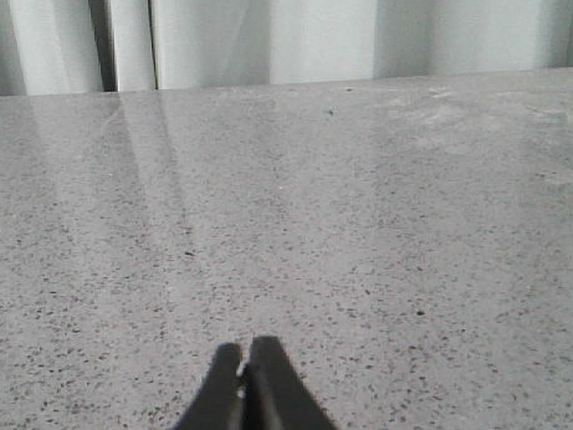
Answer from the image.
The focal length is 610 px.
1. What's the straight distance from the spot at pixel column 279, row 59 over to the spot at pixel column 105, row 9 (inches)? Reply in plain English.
I'd say 7.5 inches.
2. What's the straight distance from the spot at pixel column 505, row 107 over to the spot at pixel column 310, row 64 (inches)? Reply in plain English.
I'd say 8.2 inches.
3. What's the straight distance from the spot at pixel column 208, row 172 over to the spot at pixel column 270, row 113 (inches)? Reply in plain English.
I'd say 5.5 inches.
